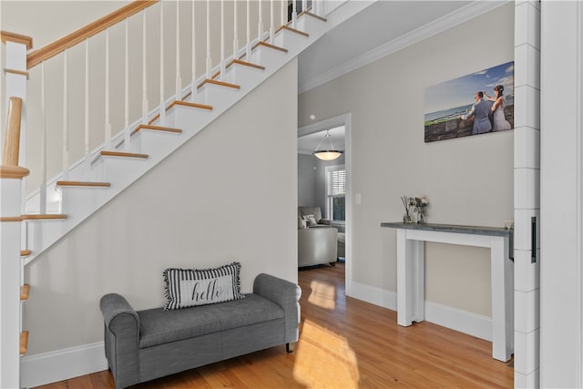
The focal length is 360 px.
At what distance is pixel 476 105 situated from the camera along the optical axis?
3033 millimetres

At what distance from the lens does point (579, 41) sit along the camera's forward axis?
2.54 ft

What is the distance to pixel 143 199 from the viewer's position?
102 inches

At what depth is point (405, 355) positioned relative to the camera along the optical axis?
2617 millimetres

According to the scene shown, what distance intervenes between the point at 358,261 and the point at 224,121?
2.23m

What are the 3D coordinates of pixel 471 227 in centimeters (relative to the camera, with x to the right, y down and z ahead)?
(143, 26, 287)

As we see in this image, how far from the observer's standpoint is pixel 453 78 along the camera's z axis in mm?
3223

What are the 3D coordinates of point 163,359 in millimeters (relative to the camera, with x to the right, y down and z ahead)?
(-758, 976, 2141)

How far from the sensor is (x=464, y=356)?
8.54ft

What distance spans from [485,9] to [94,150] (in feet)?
11.5

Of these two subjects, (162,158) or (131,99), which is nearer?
(162,158)

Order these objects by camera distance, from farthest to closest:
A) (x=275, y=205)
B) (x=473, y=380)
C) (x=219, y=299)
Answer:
(x=275, y=205) → (x=219, y=299) → (x=473, y=380)

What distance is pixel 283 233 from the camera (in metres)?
3.27

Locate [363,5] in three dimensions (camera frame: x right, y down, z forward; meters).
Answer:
(0.62, -1.61, 3.08)

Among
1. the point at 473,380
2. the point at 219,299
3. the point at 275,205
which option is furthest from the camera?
the point at 275,205

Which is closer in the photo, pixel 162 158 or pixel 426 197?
pixel 162 158

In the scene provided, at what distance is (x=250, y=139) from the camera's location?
122 inches

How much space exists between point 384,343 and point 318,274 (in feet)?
9.11

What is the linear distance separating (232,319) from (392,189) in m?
2.16

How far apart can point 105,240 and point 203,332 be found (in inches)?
35.6

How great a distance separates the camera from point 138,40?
3623 millimetres

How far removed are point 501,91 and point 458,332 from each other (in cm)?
202
